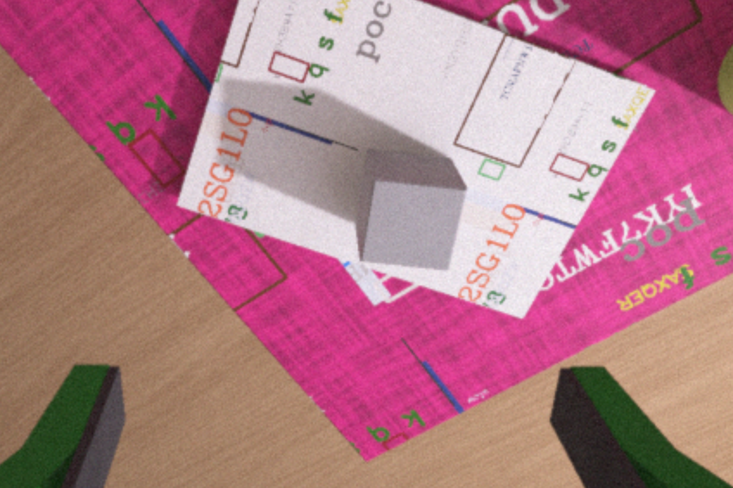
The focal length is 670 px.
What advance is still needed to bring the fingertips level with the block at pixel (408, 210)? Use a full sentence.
Moving straight along its axis, the tool tip reaches the level of the block at pixel (408, 210) after 23.6 cm.

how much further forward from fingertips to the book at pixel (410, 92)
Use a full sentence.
The along-axis distance from the fingertips to the book at pixel (410, 92) works out to 28.6 cm.

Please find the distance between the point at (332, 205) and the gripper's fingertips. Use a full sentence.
The Euclidean distance from the gripper fingertips to the point at (332, 205) is 30.1 cm.

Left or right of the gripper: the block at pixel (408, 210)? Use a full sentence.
Horizontally, the block at pixel (408, 210) is offset from the gripper to the right.

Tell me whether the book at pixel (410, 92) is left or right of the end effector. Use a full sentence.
Compared with the jaws, the book at pixel (410, 92) is off to the right.

